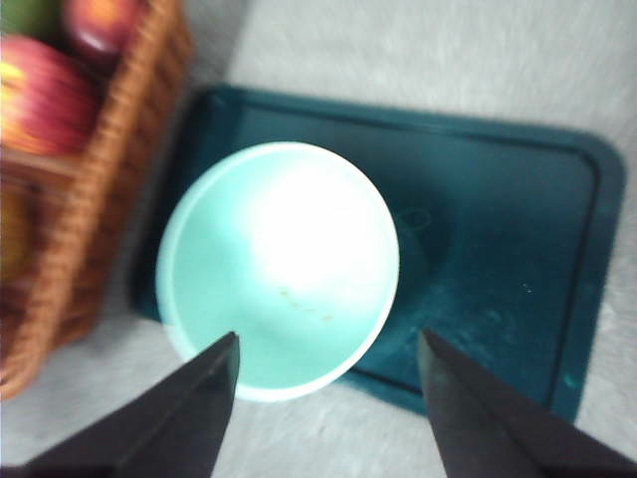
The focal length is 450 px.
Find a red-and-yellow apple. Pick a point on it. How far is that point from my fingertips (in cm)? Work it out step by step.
Where the fingertips would meet: at (330, 345), depth ~ 12.3 cm
Red-and-yellow apple: at (41, 100), depth ~ 26.7 cm
Ahead = object depth - fingertip depth = 26.7 - 12.3 = 14.4 cm
Right of the fingertips ~ -17.0 cm
Down from the fingertips ~ -11.1 cm
Straight-line distance = sqrt(ahead**2 + right**2 + down**2) = sqrt(14.4**2 + (-17.0)**2 + (-11.1)**2) = 24.9 cm
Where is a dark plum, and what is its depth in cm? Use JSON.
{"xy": [100, 21], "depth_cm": 26.4}
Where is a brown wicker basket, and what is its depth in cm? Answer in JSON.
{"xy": [100, 199], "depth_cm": 25.3}
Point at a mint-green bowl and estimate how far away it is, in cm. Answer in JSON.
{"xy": [280, 268], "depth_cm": 26.6}
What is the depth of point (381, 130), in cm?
26.5
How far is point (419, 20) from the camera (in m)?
0.28
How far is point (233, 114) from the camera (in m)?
0.30
